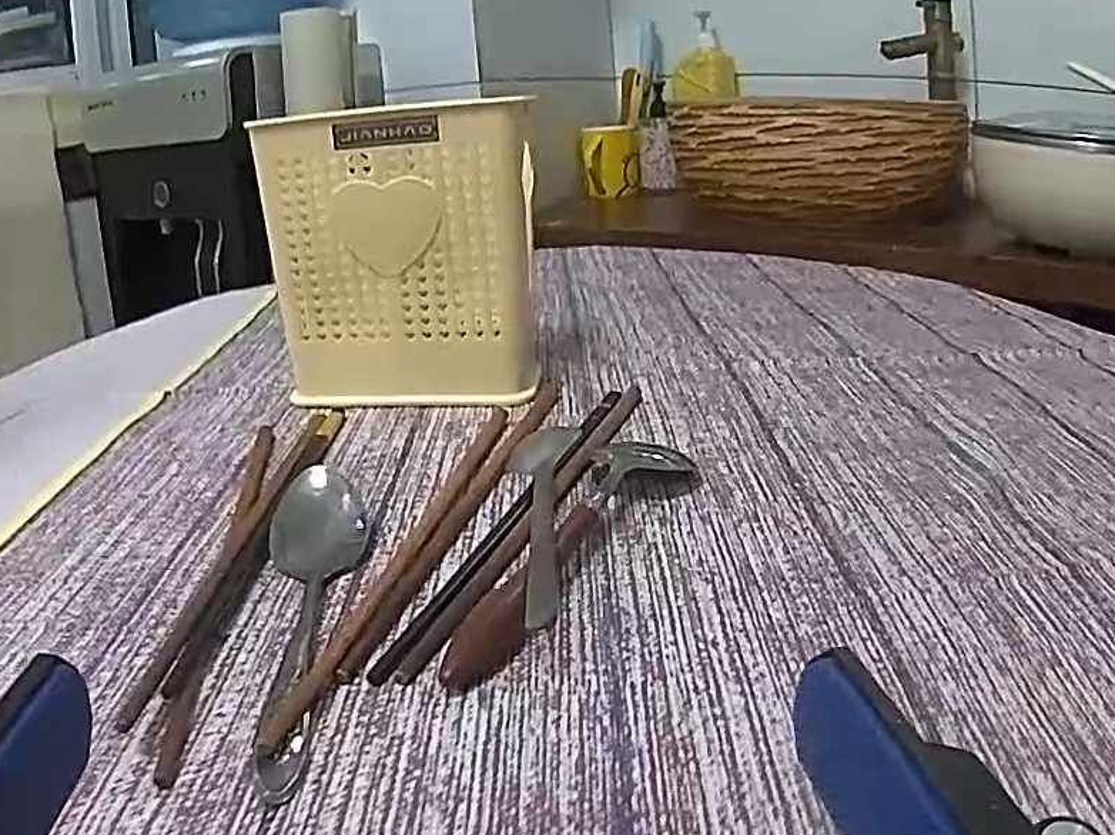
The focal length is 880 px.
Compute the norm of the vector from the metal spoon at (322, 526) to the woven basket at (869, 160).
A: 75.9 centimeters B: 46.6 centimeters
A
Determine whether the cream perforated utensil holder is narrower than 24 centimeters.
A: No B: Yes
B
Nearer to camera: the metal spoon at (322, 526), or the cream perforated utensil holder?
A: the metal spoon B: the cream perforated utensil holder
A
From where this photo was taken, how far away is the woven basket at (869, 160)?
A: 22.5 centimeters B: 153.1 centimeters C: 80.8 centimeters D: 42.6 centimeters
C
